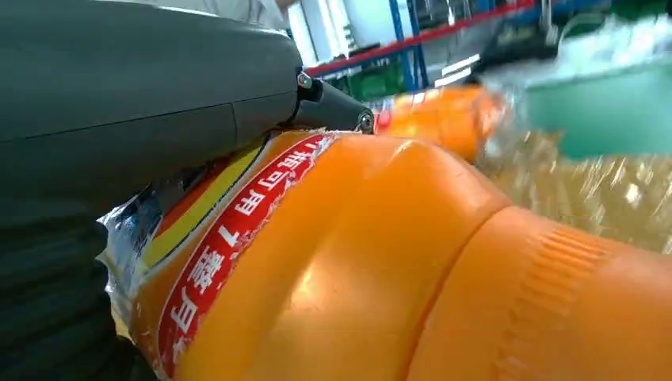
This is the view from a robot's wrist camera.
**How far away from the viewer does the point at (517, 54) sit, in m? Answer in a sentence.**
The depth is 0.750 m.

